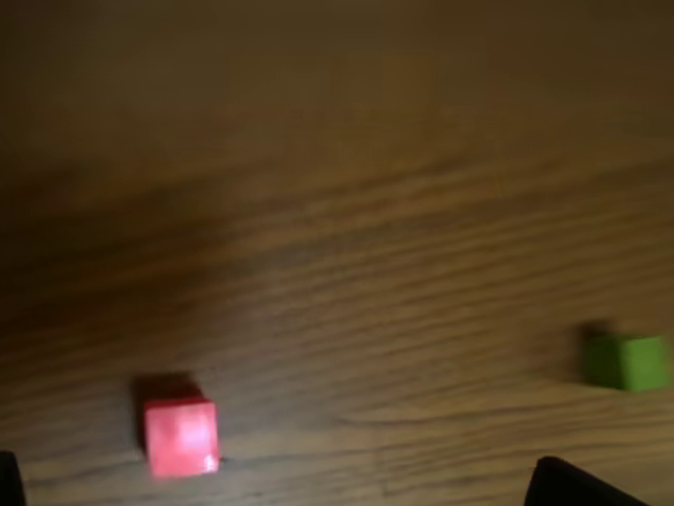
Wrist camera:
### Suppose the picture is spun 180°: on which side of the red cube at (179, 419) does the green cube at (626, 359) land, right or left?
left

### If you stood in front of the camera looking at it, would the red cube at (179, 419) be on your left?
no

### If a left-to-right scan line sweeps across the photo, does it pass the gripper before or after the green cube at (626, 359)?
before

